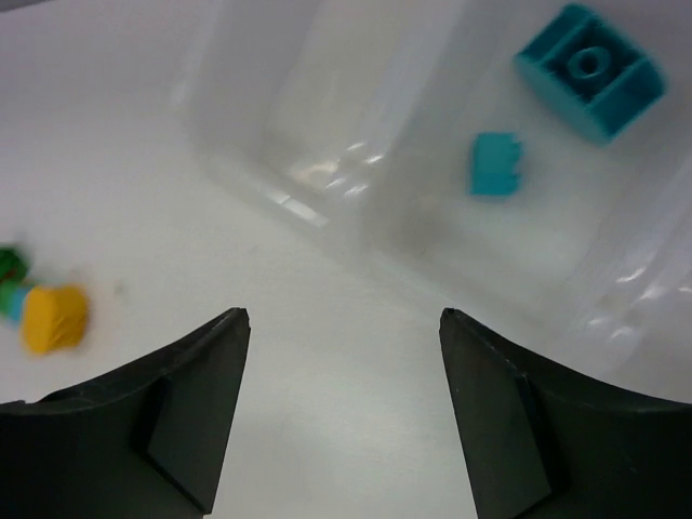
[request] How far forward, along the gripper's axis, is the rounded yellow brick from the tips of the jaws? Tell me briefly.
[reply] About 115 millimetres.
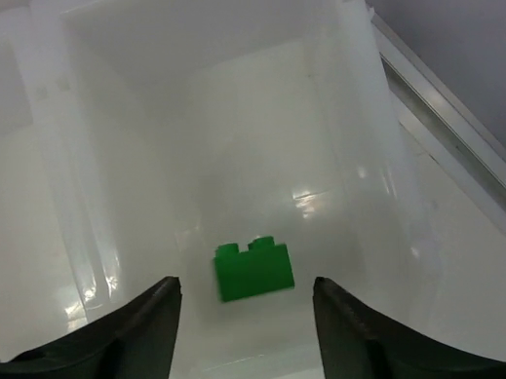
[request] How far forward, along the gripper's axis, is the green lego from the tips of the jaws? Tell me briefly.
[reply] About 27 millimetres.
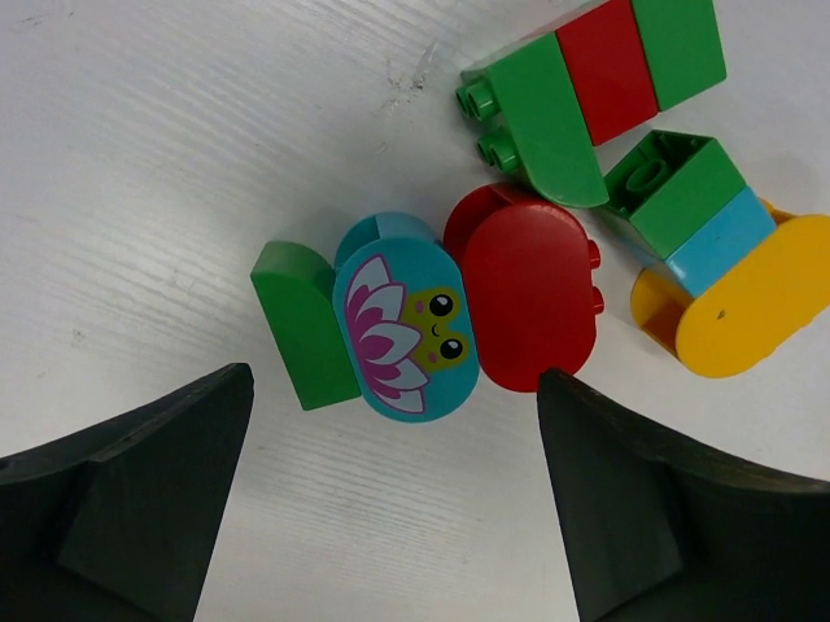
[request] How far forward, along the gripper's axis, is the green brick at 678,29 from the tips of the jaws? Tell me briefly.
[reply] About 54 millimetres.
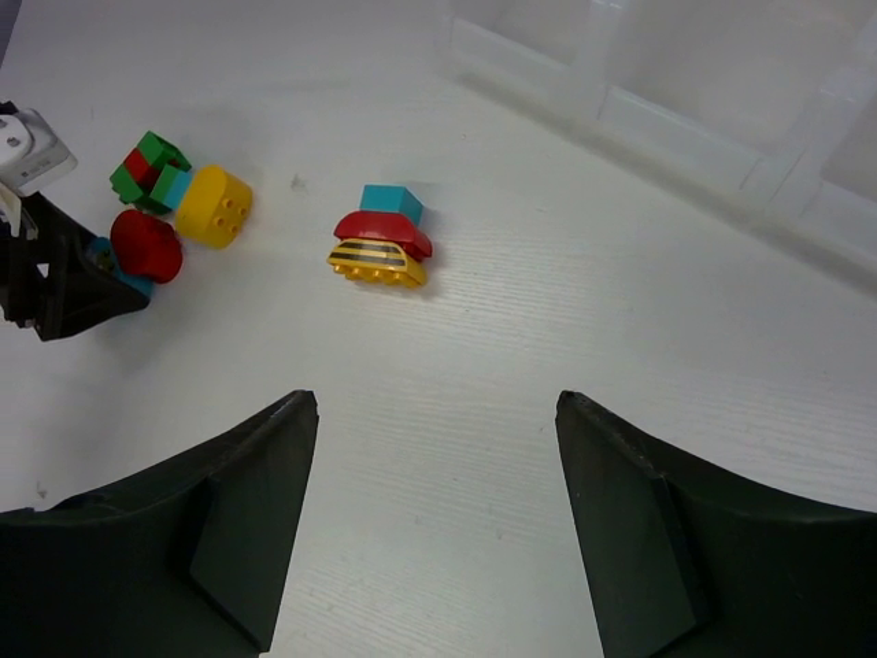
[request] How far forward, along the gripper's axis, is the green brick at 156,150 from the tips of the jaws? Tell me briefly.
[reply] About 332 millimetres.
